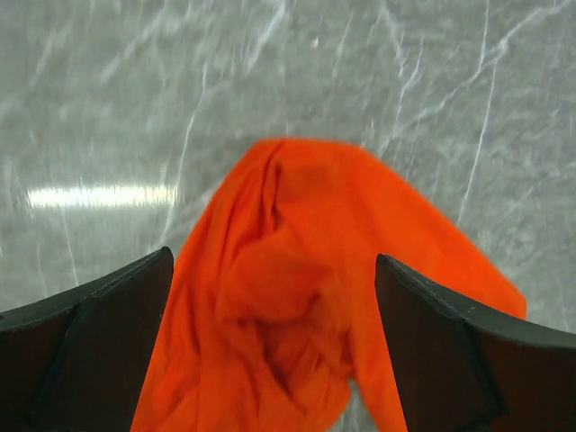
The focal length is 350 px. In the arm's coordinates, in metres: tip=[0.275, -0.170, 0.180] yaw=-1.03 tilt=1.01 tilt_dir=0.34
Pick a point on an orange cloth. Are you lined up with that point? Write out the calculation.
Orange cloth: at (271, 324)
Where the gripper would land if it went straight down: (228, 256)
Gap right in the image ≈ 0.035 m
Gap up in the image ≈ -0.054 m
Image right, in the arm's axes = (cos(yaw), sin(yaw)) = (cos(-1.03), sin(-1.03)) = (0.515, -0.857)
Image up, in the arm's axes = (-sin(yaw), cos(yaw)) = (0.857, 0.515)
Move = gap right × image right + gap up × image up = 0.035 × (0.515, -0.857) + (-0.054) × (0.857, 0.515) = (-0.028, -0.058) m
New position = tip + move = (0.275, -0.170) + (-0.028, -0.058) = (0.247, -0.228) m
Distance to move = √((-0.028)² + (-0.058)²) = 0.064 m
Lined up (within 0.02 m)? 0.064 ≥ 0.02, so no
